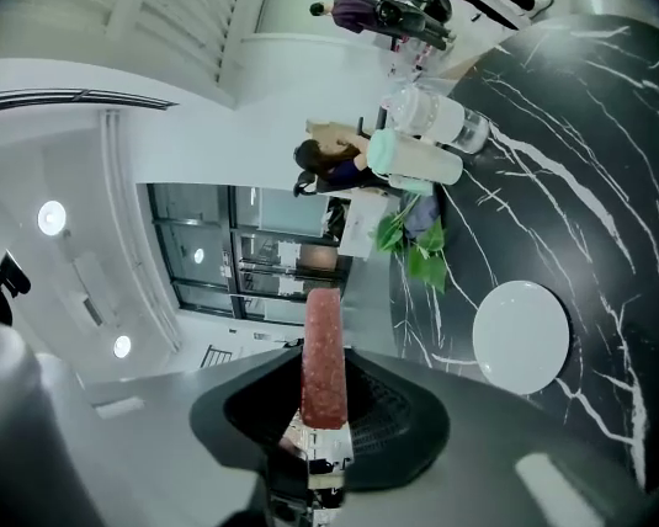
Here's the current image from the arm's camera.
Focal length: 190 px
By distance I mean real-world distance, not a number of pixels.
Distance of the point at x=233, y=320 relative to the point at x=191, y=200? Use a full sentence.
Taking depth into account, the point at x=191, y=200 and the point at x=233, y=320 are 3.3 m apart.
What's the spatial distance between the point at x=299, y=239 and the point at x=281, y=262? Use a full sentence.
The vector from the point at x=299, y=239 to the point at x=281, y=262 has a length of 0.7 m.
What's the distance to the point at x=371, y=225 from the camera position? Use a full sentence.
From the viewpoint of this photo, the point at x=371, y=225 is 2.7 m away.
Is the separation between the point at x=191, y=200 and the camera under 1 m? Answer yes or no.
no
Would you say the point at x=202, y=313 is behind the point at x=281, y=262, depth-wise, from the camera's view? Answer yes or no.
yes
